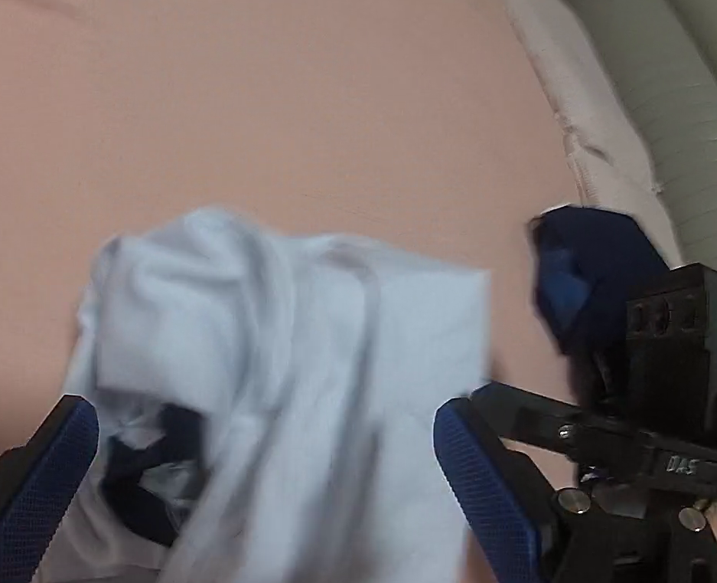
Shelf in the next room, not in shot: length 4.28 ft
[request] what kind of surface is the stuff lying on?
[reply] It's a pinkish-peach, fabric-looking surface, possibly a bed or mattress.
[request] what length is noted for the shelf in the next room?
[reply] 4.28 ft
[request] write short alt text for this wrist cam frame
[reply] A gripper with blue textured pads reaches over a crumpled pale fabric item on a peach surface, with a dark navy item to the right.
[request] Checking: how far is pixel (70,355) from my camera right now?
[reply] 6.7 inches.
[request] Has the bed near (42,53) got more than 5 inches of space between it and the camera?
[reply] Yes.
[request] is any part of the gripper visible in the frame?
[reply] Yes, its jaws show at the lower left and lower right.
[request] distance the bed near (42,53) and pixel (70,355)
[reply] 6.4 inches.
